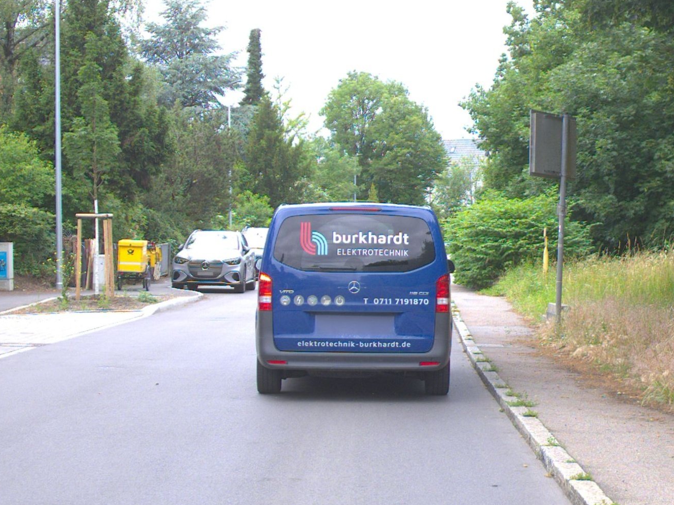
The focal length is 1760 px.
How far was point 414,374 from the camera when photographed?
15.8 metres

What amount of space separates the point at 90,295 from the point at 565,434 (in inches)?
969

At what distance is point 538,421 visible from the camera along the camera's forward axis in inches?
543

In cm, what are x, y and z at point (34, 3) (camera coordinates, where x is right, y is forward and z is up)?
(-849, 4958, 693)

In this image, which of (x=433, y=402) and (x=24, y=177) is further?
(x=24, y=177)

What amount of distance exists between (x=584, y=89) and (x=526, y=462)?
40010 mm

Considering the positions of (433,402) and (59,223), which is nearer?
(433,402)

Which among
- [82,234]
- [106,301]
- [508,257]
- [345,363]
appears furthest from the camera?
[508,257]

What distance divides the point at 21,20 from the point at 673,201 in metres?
18.9

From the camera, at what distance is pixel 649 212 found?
162ft

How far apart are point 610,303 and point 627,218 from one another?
2494 centimetres

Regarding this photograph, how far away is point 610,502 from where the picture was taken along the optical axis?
31.3ft

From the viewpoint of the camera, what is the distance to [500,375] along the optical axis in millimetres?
18675

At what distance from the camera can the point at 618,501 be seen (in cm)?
961

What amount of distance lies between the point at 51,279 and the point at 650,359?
27.4 metres

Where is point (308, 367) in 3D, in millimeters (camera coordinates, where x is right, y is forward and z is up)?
(-256, 15758, -1031)

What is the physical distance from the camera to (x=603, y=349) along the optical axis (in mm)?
21360

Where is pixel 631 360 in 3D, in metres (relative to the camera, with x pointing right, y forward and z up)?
(3.45, 20.51, -1.26)

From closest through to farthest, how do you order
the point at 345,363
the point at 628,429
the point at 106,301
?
the point at 628,429 → the point at 345,363 → the point at 106,301

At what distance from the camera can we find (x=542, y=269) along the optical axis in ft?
150

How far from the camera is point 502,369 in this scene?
19003mm

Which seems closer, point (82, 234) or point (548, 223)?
point (82, 234)

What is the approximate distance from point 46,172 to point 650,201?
1685 cm
